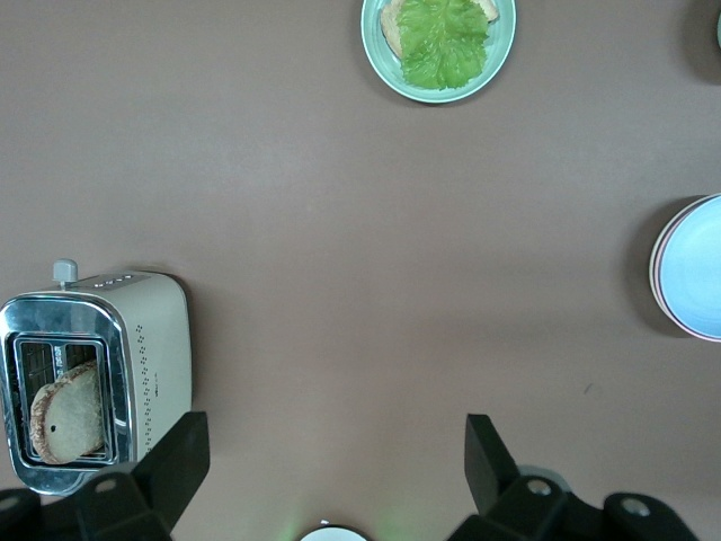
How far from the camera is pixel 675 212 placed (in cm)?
61.1

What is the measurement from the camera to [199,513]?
2.352 feet

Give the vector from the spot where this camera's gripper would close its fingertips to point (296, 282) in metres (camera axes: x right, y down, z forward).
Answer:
(-0.089, -0.052, 0.483)

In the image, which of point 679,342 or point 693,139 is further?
point 679,342

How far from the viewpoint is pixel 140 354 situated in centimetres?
52.2

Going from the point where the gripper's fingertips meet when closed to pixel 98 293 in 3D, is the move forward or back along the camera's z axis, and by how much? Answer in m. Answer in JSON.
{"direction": "forward", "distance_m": 0.337}

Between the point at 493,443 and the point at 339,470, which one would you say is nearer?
the point at 493,443

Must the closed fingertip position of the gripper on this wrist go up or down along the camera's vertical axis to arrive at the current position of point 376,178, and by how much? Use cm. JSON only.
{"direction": "up", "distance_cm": 19.9}

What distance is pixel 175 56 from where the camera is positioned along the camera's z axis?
1.973 feet

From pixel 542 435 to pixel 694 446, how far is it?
233mm

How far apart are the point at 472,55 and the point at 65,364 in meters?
0.63

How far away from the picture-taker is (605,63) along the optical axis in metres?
0.58

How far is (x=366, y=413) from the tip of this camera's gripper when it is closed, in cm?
53.5

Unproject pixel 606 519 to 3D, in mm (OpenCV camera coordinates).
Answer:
(54, 54, 97)

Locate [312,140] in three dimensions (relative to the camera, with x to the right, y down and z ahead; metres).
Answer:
(-0.072, -0.190, 0.613)

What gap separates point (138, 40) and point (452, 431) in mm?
729

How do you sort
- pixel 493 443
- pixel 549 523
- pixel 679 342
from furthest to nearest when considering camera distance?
pixel 679 342 > pixel 493 443 > pixel 549 523

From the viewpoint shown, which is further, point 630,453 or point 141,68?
point 630,453

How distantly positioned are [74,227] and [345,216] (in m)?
0.41

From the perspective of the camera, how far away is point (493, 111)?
0.60m

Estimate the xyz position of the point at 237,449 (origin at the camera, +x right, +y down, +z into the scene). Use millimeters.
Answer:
(-203, 278, 695)

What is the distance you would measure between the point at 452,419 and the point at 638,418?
28.4 centimetres

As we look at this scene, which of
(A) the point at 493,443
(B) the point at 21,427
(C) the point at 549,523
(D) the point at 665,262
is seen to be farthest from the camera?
(D) the point at 665,262

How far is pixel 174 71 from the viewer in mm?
605

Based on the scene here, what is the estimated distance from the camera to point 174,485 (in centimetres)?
12.6

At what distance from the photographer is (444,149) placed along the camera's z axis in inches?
23.94

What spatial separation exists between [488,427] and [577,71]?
60.6 cm
